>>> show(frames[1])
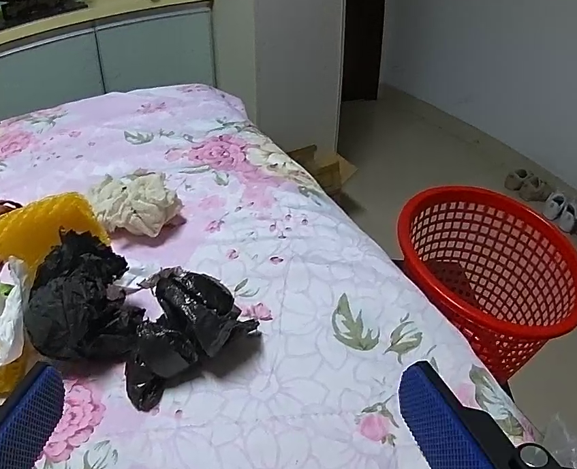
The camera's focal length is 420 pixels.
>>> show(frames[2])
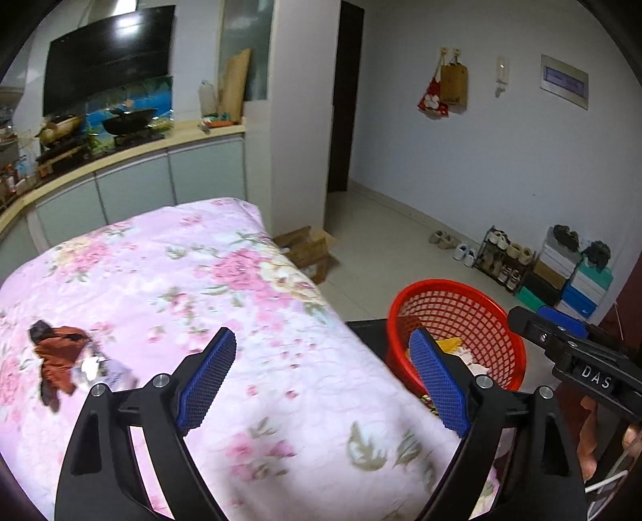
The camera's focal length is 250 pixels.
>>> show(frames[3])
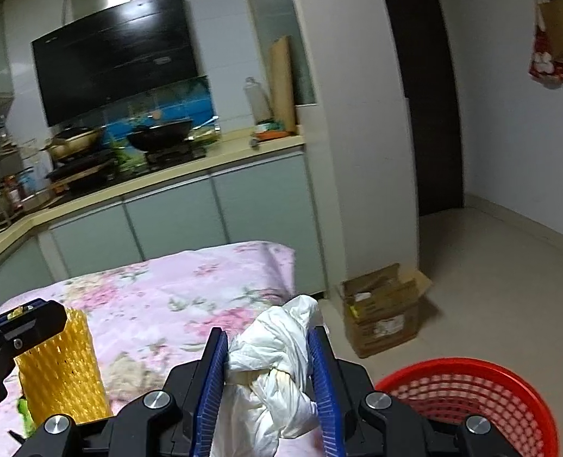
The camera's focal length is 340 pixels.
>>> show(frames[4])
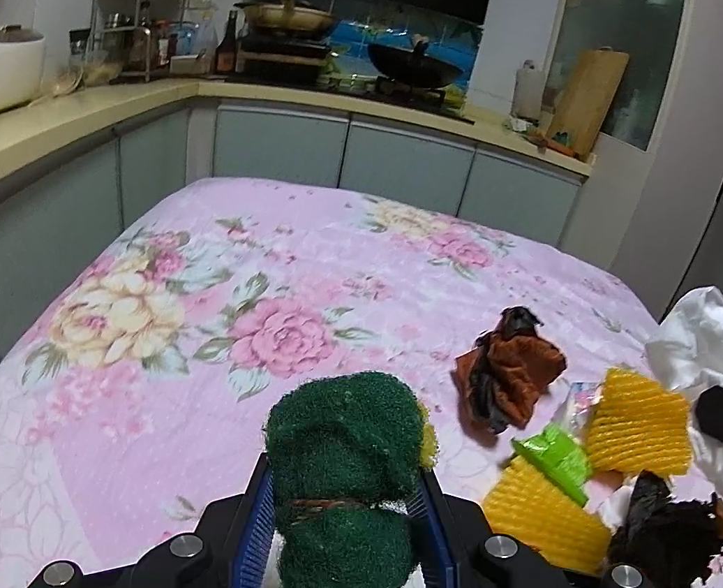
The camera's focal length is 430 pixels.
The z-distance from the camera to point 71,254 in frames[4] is 1.9 feet.
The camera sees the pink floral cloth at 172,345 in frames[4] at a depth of 0.9 feet.
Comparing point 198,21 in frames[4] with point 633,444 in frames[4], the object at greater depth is point 198,21 in frames[4].
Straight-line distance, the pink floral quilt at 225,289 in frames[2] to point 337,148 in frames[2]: 7.4 feet.
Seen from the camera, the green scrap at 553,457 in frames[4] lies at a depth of 0.7 feet.
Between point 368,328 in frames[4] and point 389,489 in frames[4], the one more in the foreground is point 389,489 in frames[4].
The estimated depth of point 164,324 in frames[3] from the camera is 1.4 feet.
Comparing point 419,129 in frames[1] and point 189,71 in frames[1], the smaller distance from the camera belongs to point 189,71 in frames[1].
